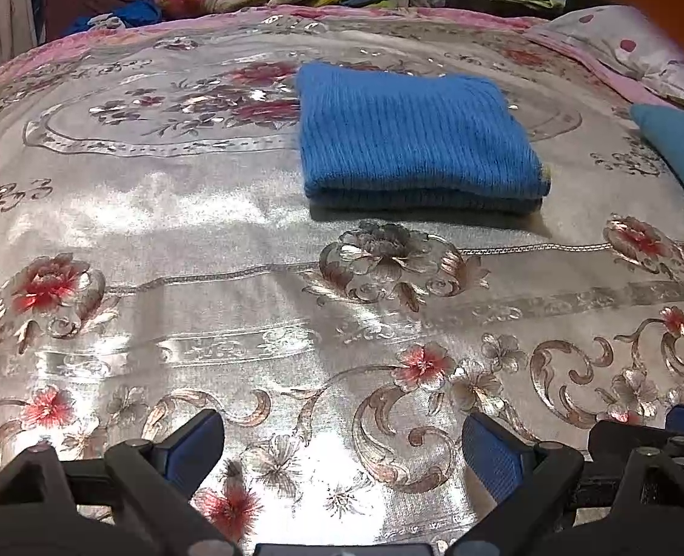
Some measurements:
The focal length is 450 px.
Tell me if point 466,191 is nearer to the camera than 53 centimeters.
Yes
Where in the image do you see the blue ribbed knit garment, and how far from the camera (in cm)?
412,141, 29.6 centimeters
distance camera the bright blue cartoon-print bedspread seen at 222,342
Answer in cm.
Bright blue cartoon-print bedspread not found
